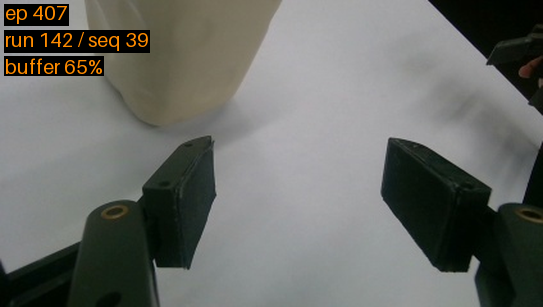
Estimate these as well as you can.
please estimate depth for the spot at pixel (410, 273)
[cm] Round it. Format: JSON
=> {"answer_cm": 22}
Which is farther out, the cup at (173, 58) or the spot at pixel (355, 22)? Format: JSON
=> {"answer": "spot at pixel (355, 22)"}
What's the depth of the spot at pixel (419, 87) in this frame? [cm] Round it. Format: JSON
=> {"answer_cm": 36}
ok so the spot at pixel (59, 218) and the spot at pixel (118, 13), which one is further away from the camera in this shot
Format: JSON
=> {"answer": "spot at pixel (59, 218)"}
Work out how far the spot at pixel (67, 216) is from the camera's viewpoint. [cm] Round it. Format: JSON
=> {"answer_cm": 15}
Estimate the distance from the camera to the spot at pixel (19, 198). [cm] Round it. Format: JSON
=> {"answer_cm": 14}
